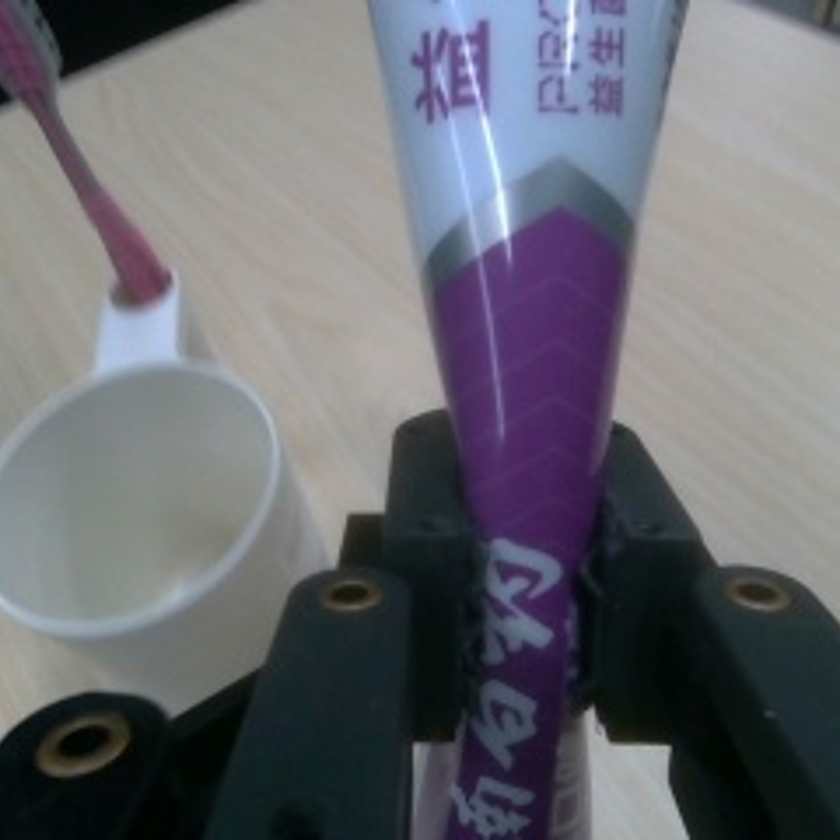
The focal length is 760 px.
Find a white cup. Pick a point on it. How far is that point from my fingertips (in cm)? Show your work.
Where the fingertips would meet: pixel (496, 464), depth ≈ 11.2 cm
White cup: pixel (141, 526), depth ≈ 23.8 cm
Forward = object depth − fingertip depth = 23.8 − 11.2 = 12.6 cm
Right of the fingertips ≈ -10.1 cm
Down from the fingertips ≈ 2.7 cm
Distance = √(forward² + right² + down²) = √(12.6² + (-10.1)² + 2.7²) = 16.4 cm
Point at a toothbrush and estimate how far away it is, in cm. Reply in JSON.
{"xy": [134, 260], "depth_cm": 21.1}
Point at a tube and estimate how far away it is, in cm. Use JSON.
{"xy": [526, 82], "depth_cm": 6.9}
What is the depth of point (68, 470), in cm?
20.5
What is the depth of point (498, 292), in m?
0.07
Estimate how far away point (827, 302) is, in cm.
32.1
